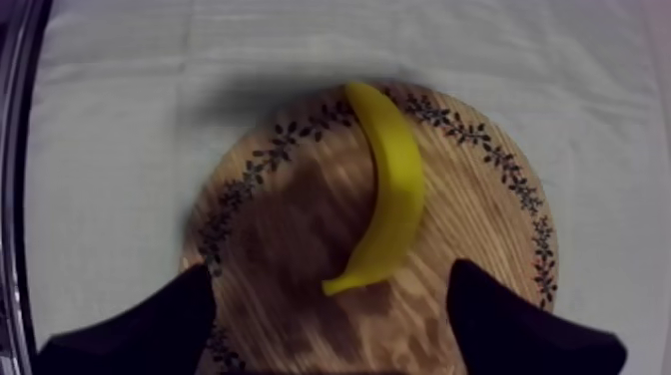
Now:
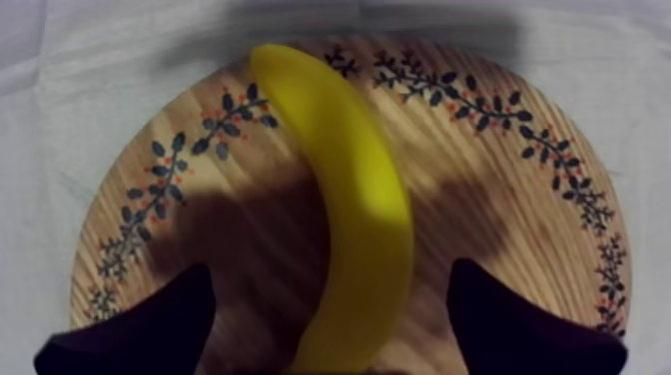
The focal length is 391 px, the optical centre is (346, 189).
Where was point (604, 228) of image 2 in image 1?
[536, 211]
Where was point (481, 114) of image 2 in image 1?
[461, 134]
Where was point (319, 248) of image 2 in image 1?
[365, 201]
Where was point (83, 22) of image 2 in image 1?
[226, 41]
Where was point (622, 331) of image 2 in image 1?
[555, 286]
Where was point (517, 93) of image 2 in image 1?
[483, 124]
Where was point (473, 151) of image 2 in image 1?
[455, 154]
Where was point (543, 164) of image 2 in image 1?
[496, 166]
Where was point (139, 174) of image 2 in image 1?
[263, 141]
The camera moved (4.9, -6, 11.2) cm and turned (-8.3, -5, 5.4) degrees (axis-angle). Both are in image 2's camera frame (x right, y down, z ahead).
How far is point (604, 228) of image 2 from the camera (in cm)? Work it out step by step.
Match in image 1: (536, 211)
Lens distortion: too large to triangulate
Estimated depth ≈ 16.8 cm
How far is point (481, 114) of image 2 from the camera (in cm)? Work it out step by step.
Match in image 1: (461, 134)
Lens distortion: too large to triangulate
Estimated depth ≈ 15.9 cm
